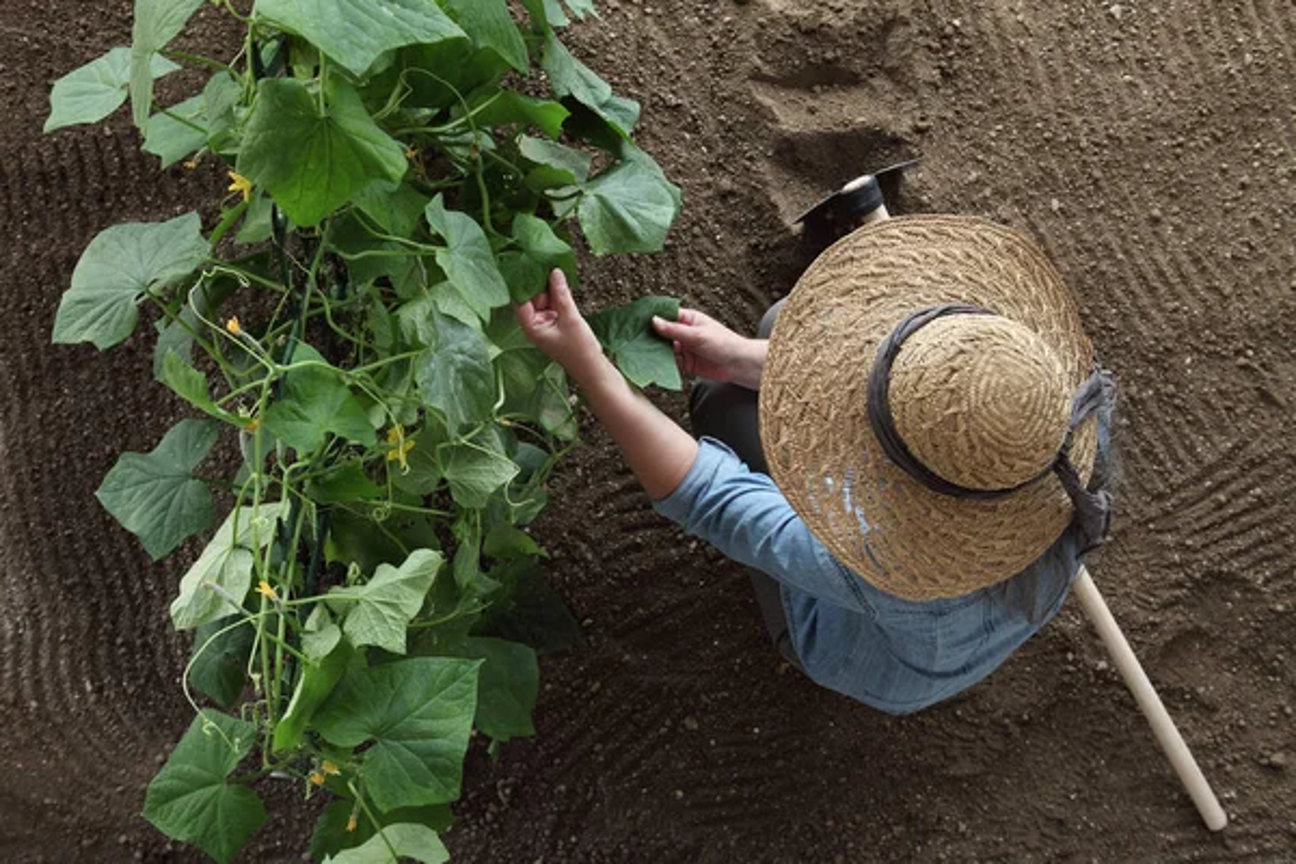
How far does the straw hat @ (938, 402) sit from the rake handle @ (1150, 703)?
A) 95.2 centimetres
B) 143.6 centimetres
A) 95.2 centimetres
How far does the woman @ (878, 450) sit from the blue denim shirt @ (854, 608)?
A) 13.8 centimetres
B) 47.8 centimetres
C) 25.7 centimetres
C) 25.7 centimetres
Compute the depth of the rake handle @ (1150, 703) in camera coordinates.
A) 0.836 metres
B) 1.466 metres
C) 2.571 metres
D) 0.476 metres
C) 2.571 metres
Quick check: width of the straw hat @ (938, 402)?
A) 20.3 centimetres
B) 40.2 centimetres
B) 40.2 centimetres
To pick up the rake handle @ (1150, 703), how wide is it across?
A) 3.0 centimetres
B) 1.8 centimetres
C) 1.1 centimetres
A) 3.0 centimetres
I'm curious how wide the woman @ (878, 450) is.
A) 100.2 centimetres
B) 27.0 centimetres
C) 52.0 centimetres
C) 52.0 centimetres
